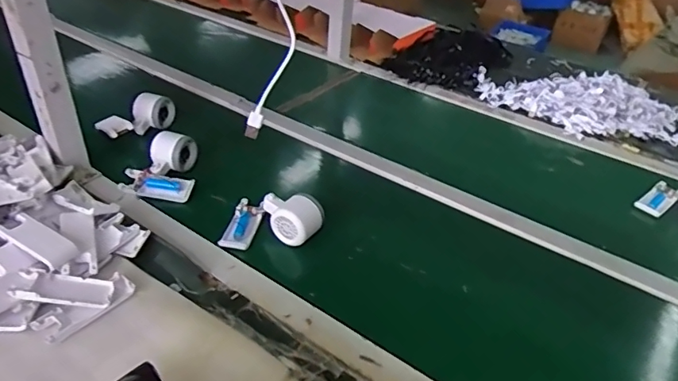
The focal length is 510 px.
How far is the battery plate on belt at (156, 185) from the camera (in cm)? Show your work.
Endpoints: (119, 183), (190, 195)
Real span ≈ 10.9 cm
Span in pixels = √((190 − 119)² + (195 − 183)²) = 72 px
Distance = focal length × real span ÷ span in pixels = 510 × 10.9 ÷ 72 = 77.2 cm
